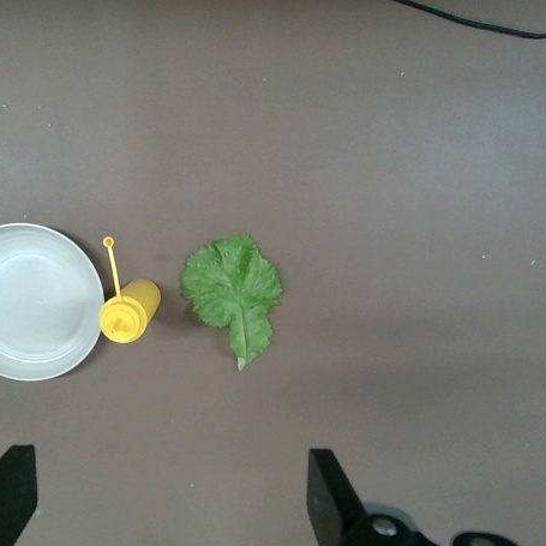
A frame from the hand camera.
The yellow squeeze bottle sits 44.3 centimetres from the camera.
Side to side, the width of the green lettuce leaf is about 10.9 centimetres.
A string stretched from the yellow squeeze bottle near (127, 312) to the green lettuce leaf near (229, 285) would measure 16.8 centimetres.
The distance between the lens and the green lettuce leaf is 57.3 centimetres.
